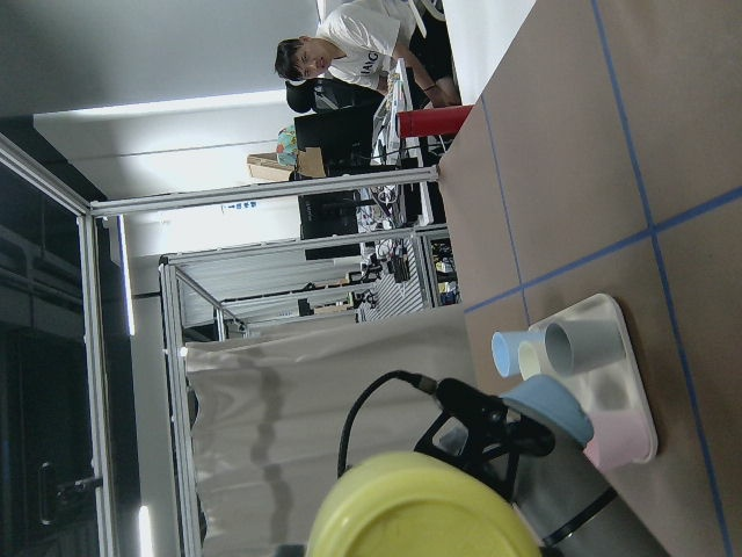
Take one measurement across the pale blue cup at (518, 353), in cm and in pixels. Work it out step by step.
True size ≈ 7.5 cm
Edges: (518, 331), (518, 375)
Apparent size = 375 - 331 = 44 px
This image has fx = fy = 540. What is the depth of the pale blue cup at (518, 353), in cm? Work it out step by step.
Distance = focal length × true size / apparent size = 540 × 7.5 / 44 = 92.0 cm
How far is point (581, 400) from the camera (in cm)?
84.6
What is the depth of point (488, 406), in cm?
47.0
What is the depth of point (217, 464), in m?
1.819
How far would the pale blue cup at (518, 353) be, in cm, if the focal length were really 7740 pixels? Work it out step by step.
Distance = focal length × true size / apparent size = 7740 × 7.5 / 44 = 1319.3 cm
